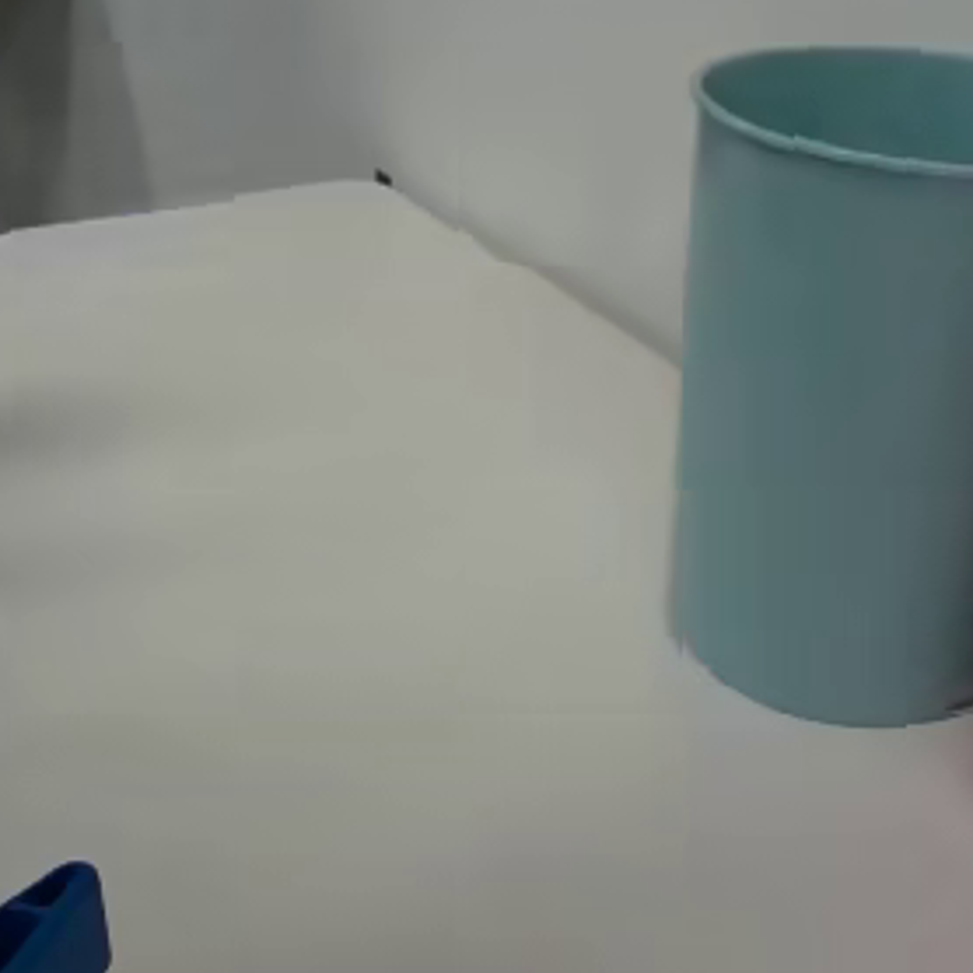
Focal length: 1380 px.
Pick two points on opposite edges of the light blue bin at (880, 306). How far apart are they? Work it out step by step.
Real size ≈ 26.5 cm
Opposite edges: (762, 698), (938, 56)
Size in the image = sqrt((938 - 762)^2 + (698 - 56)^2) = 666 px
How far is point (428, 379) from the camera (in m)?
0.765
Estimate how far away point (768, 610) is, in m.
0.515
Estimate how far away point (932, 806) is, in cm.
49.2
